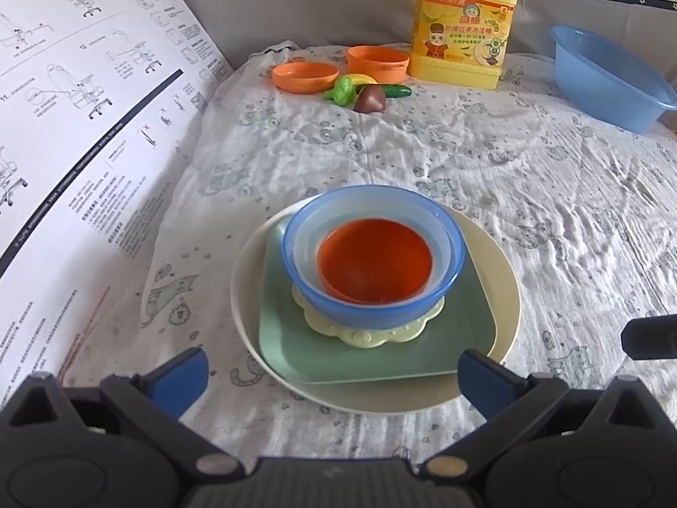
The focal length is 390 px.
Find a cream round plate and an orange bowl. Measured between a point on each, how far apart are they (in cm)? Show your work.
Cream round plate: pixel (506, 297), depth ≈ 23.4 cm
Orange bowl: pixel (374, 260), depth ≈ 22.9 cm
Difference across the image ≈ 9.0 cm
Depth difference = 23.4 - 22.9 = 0.5 cm
Total distance = √(difference across the image² + depth difference²) = √(9.0² + 0.5²) = 9.0 cm
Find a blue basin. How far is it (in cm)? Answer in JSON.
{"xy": [611, 78], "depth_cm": 43.0}
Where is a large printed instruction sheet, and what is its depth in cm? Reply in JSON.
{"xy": [11, 129], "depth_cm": 24.4}
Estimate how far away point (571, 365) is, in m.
0.22
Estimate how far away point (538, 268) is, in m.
0.28
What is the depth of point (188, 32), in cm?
56.3
